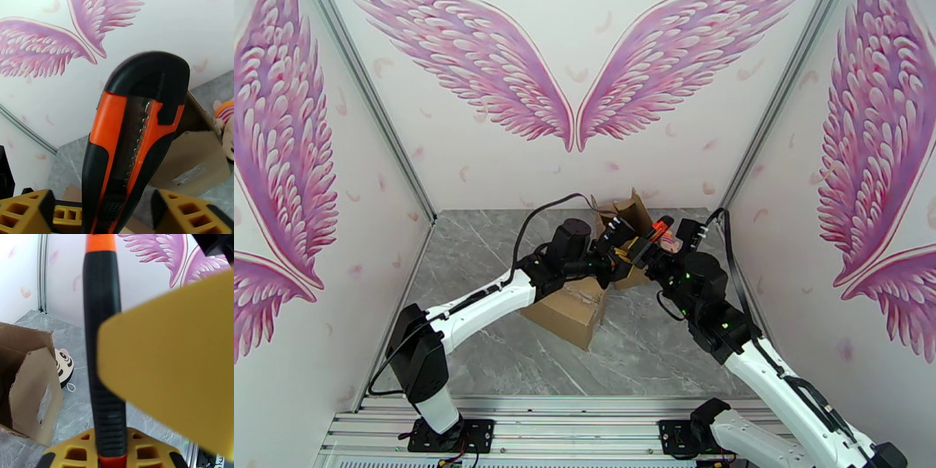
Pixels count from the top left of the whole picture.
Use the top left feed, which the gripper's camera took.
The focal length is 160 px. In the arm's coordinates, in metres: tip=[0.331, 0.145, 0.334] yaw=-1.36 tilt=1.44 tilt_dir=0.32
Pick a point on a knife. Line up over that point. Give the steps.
Knife: at (129, 146)
Going straight down, the gripper lands at: (105, 197)
Error right in the picture ≈ 0.031 m
Error up in the picture ≈ 0.011 m
Picture right, in the arm's axes = (cos(yaw), sin(yaw)) = (cos(-1.36), sin(-1.36)) = (0.209, -0.978)
Picture up, in the arm's axes = (-sin(yaw), cos(yaw)) = (0.978, 0.209)
Move = error right × picture right + error up × picture up = 0.031 × (0.209, -0.978) + 0.011 × (0.978, 0.209) = (0.017, -0.028) m
New position = tip + move = (0.331, 0.145) + (0.017, -0.028) = (0.348, 0.117) m
Length of the move = √(0.017² + (-0.028)²) = 0.033 m
Already lined up (within 0.02 m)? 0.033 ≥ 0.02, so no
